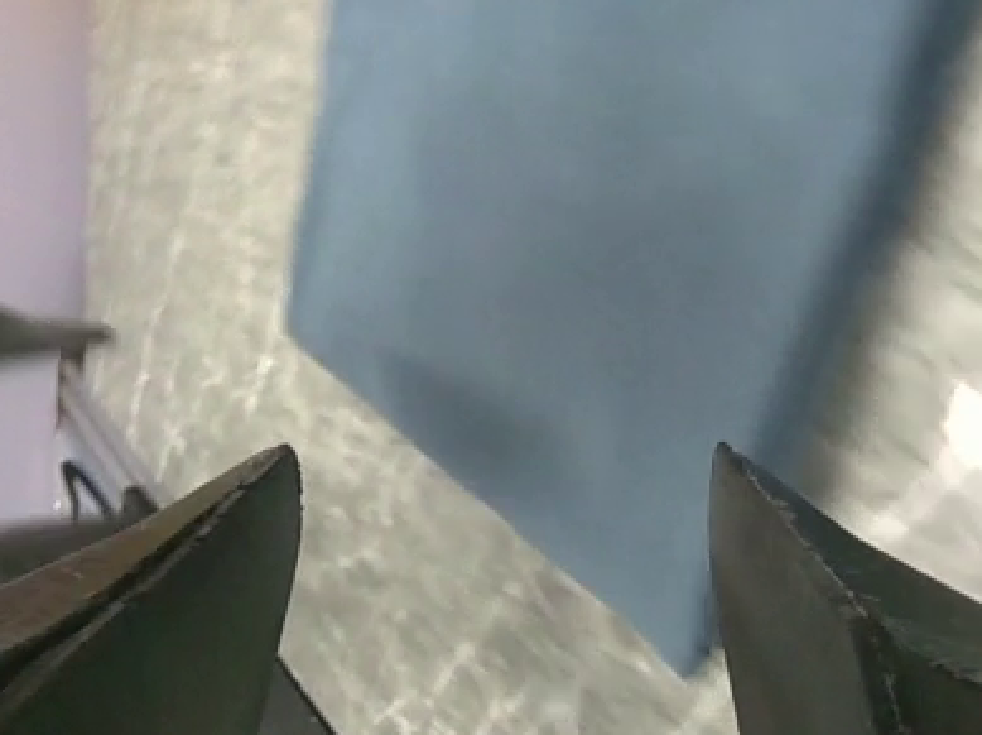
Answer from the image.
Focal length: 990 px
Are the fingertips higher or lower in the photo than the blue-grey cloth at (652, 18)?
lower
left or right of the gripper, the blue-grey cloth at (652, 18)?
right
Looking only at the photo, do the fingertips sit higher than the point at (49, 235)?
no
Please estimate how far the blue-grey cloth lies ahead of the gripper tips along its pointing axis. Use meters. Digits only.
0.154
